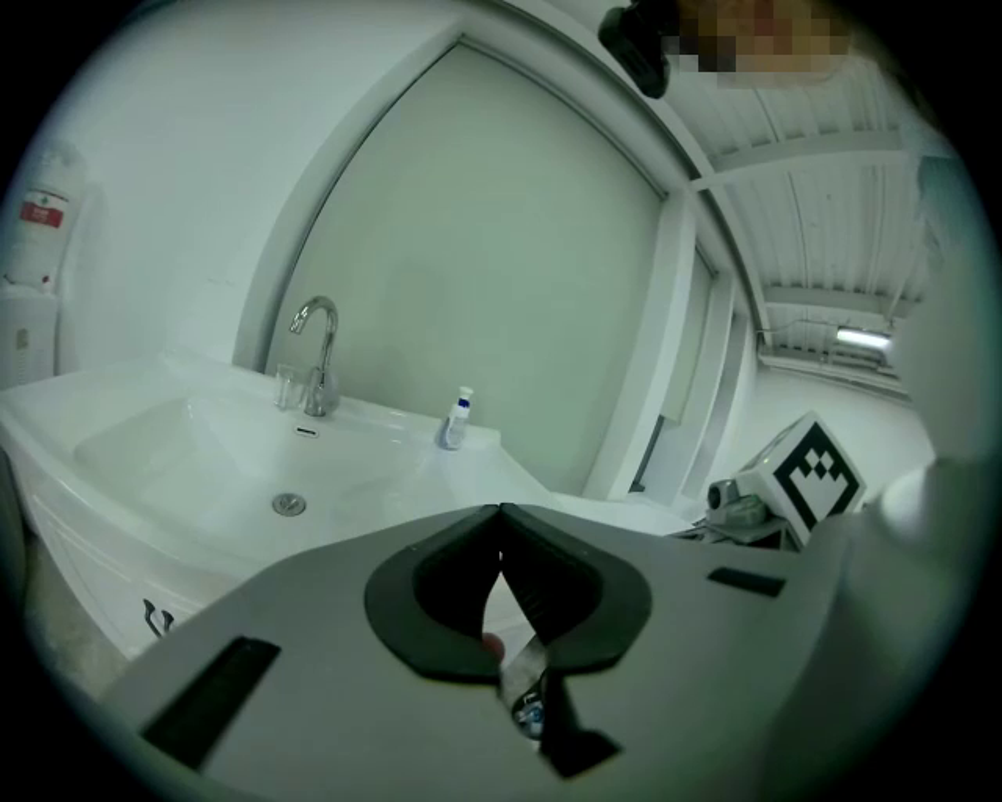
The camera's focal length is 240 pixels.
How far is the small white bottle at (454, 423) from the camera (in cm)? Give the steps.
Real size ≈ 16.3 cm
Edges: (446, 448), (467, 387)
Size in pixels = sqrt((467 - 446)^2 + (448 - 387)^2) = 65 px
Distance from the camera = focal length * real size / size in pixels = 240 * 16.3 / 65 = 60.2 cm
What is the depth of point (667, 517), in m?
1.185
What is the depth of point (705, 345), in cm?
165.6
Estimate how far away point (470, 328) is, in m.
0.789
